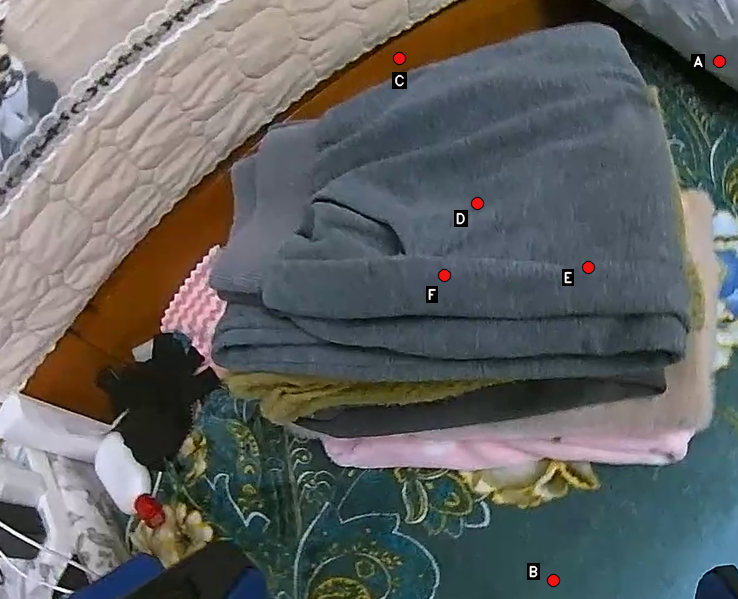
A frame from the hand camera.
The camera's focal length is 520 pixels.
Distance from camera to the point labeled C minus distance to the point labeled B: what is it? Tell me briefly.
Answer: Looks like 0.230 meters.
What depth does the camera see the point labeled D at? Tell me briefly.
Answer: 0.229 meters.
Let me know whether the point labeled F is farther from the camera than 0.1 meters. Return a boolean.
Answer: True
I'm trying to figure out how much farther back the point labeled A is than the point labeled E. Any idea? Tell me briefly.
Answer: Looks like 0.249 meters.
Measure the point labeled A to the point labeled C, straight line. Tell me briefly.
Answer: Roughly 0.358 meters.
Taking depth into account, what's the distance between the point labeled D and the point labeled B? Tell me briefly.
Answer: Straight line: 0.272 meters.
